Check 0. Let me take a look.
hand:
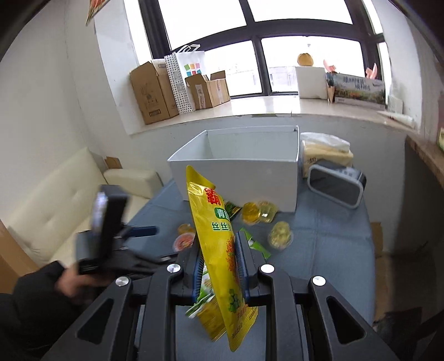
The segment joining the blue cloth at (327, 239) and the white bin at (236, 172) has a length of 0.213 metres.
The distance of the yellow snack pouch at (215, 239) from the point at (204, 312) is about 0.159 metres.
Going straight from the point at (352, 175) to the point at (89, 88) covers 1.408 metres.
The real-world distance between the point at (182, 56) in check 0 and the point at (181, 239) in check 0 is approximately 0.989 metres.
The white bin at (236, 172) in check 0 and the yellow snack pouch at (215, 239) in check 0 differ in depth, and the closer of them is the yellow snack pouch.
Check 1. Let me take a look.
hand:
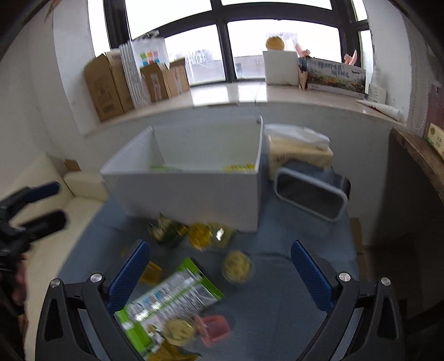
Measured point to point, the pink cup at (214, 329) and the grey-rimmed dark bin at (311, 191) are 0.241 metres apart.
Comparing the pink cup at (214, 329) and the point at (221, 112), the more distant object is the point at (221, 112).
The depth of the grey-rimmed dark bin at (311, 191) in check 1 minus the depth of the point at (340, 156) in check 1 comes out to -0.180 metres.
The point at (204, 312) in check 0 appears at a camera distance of 0.186 metres.
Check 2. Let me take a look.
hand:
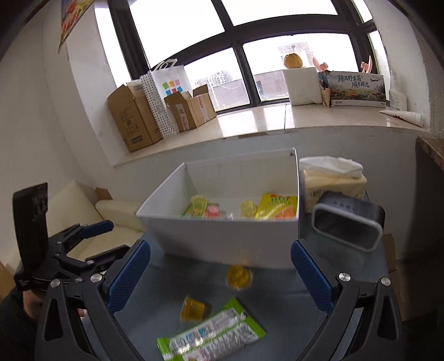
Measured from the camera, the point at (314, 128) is 0.377 metres away.
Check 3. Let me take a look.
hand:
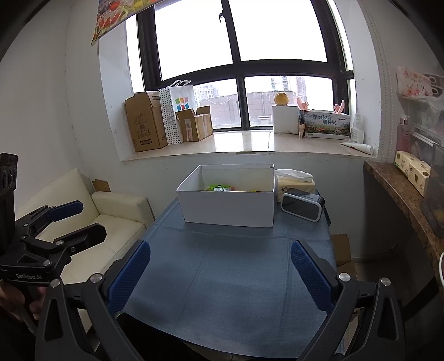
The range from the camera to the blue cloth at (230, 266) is 0.377 metres.
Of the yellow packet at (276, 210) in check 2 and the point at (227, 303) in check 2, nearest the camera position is the point at (227, 303) in check 2.
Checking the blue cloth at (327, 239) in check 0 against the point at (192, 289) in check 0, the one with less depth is the point at (192, 289) in check 0.
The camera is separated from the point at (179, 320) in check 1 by 0.161 metres.
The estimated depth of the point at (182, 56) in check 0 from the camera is 0.743 metres.
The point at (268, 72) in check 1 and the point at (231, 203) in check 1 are 0.711 metres apart.
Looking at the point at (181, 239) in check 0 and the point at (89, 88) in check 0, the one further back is the point at (89, 88) in check 0.
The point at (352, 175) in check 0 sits 0.267 metres from the camera.
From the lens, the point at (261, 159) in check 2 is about 0.359 metres away.
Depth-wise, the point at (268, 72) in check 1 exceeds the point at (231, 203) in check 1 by 0.383 metres.
